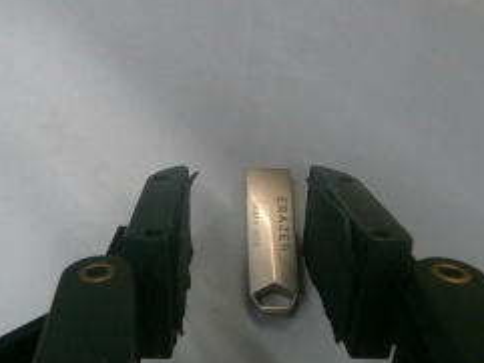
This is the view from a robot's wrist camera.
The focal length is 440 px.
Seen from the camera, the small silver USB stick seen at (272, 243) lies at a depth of 10.3 cm.
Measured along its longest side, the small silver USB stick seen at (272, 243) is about 3.4 cm.
